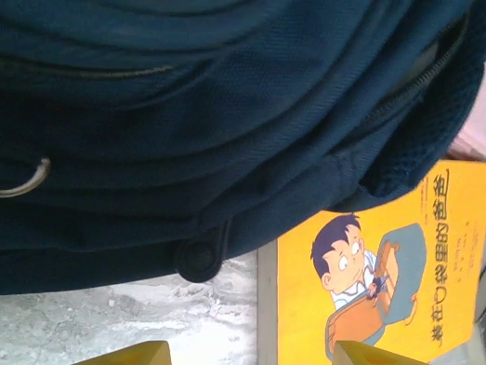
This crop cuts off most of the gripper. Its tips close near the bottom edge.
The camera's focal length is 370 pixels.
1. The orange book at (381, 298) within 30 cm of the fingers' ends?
yes
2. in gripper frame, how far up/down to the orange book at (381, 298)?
down 6.3 cm
